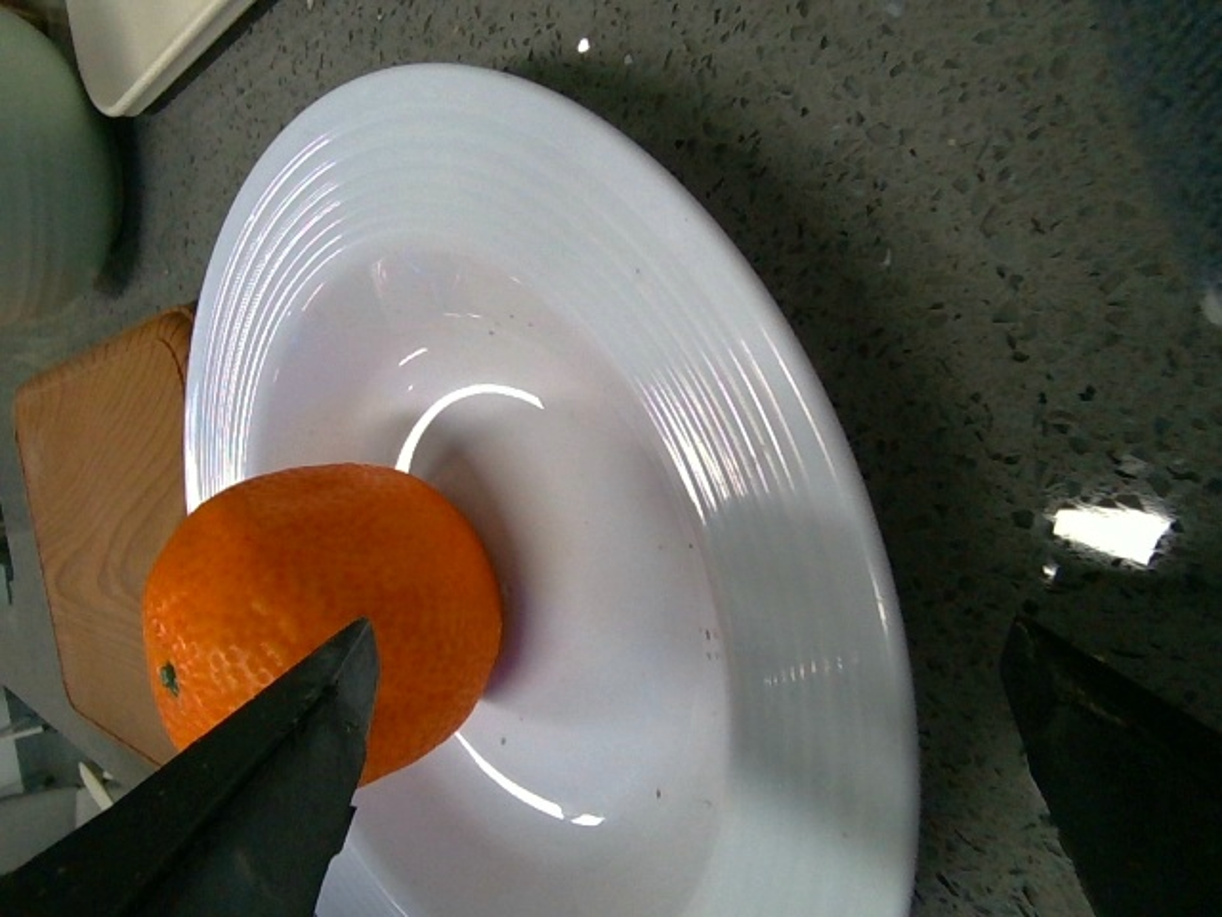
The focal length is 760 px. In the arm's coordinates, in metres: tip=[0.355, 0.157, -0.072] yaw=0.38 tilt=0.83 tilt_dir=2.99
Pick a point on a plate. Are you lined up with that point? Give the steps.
Plate: pixel (745, 497)
Where the gripper would land, going straight down: (731, 613)
Offset right in the image ≈ 0.003 m
Offset up in the image ≈ 0.017 m
Image right, in the arm's axes = (cos(yaw), sin(yaw)) = (cos(0.38), sin(0.38)) = (0.929, 0.371)
Image up, in the arm's axes = (-sin(yaw), cos(yaw)) = (-0.371, 0.929)
Move = offset right × image right + offset up × image up = 0.003 × (0.929, 0.371) + 0.017 × (-0.371, 0.929) = (-0.004, 0.017) m
Target = tip + move = (0.355, 0.157) + (-0.004, 0.017) = (0.351, 0.174) m
Length of the move = √((-0.004)² + 0.017²) = 0.017 m
Lined up (within 0.02 m)? 0.017 < 0.02, so yes
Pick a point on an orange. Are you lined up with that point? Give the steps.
Orange: pixel (327, 595)
Where the gripper would land, going straight down: (731, 613)
Offset right in the image ≈ -0.075 m
Offset up in the image ≈ -0.009 m, ignoring height (the point only appears above the landing spot because of the viewpoint)
Image right, in the arm's axes = (cos(yaw), sin(yaw)) = (cos(0.38), sin(0.38)) = (0.929, 0.371)
Image up, in the arm's axes = (-sin(yaw), cos(yaw)) = (-0.371, 0.929)
Move = offset right × image right + offset up × image up = -0.075 × (0.929, 0.371) + (-0.009) × (-0.371, 0.929) = (-0.066, -0.036) m
Target = tip + move = (0.355, 0.157) + (-0.066, -0.036) = (0.289, 0.121) m
Length of the move = √((-0.066)² + (-0.036)²) = 0.075 m
Lined up (within 0.02 m)? 0.075 ≥ 0.02, so no
